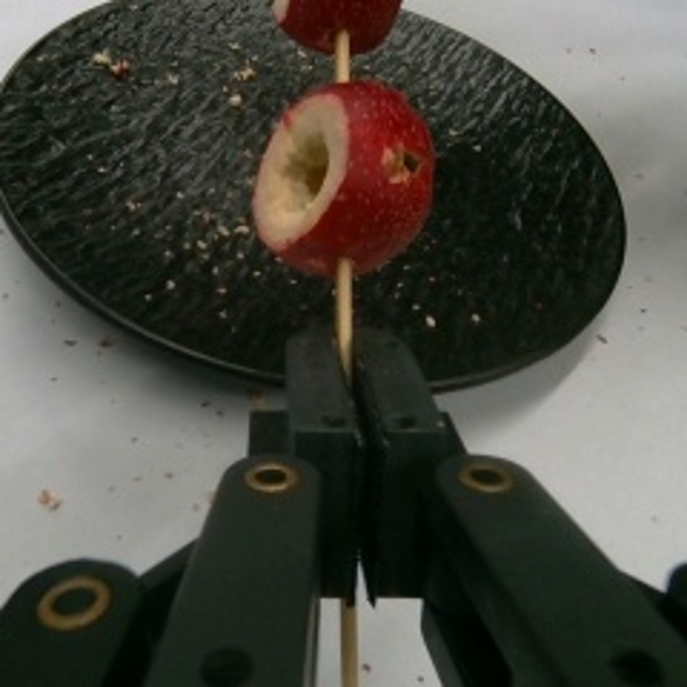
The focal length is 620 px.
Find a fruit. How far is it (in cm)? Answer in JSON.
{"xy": [342, 193], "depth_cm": 8.7}
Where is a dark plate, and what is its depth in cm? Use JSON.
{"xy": [124, 156], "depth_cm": 20.2}
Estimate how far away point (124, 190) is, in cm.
19.1
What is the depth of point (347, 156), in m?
0.086
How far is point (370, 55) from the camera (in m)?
0.262
